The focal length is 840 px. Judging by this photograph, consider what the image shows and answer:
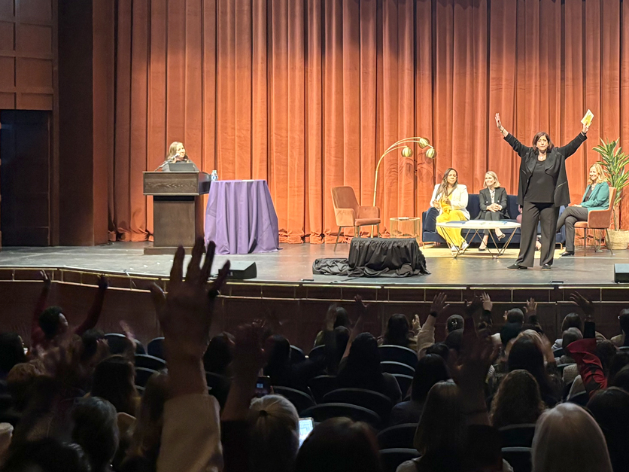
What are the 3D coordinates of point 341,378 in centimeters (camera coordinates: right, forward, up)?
(10, 328, -56)

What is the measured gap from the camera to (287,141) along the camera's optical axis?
11183mm

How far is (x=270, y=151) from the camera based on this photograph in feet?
36.9

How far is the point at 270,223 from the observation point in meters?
9.76

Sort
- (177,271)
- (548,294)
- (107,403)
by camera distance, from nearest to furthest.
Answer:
1. (177,271)
2. (107,403)
3. (548,294)

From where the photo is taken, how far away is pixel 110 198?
441 inches

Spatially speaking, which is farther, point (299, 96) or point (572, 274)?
point (299, 96)

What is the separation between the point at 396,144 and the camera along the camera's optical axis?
11.0m

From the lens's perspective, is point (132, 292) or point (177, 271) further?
point (132, 292)

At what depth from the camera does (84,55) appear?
10145 mm

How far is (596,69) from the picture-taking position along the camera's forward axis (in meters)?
10.6

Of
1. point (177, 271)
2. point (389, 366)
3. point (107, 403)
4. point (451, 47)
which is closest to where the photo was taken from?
point (177, 271)

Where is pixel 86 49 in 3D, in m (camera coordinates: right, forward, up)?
(-2.78, 10.14, 2.27)

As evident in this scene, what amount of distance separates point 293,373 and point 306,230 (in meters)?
7.82

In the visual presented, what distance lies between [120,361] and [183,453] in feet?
3.89

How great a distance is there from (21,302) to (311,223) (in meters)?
4.37

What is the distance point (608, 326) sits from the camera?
21.6 ft

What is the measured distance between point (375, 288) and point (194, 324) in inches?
210

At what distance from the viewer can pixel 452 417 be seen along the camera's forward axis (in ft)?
6.83

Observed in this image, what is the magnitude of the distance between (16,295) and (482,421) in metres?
6.41

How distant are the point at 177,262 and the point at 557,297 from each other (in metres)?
5.42

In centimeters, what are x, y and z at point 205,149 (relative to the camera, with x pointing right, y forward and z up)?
(-147, 1121, 116)

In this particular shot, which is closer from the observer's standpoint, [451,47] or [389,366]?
[389,366]
